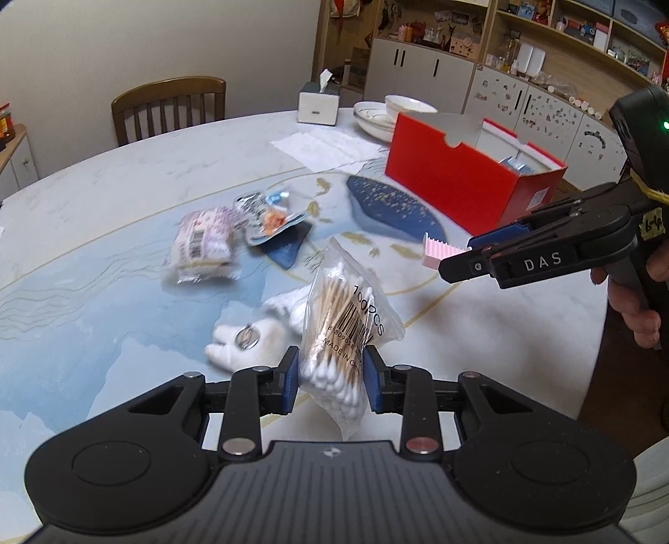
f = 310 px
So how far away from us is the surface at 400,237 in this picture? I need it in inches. Roughly 14.3 inches.
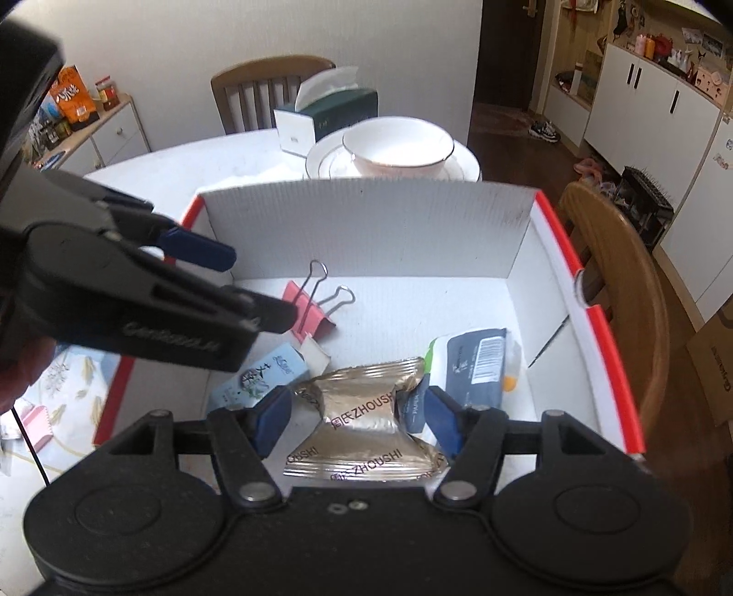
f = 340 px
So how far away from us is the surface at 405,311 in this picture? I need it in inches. Roughly 11.7 inches.
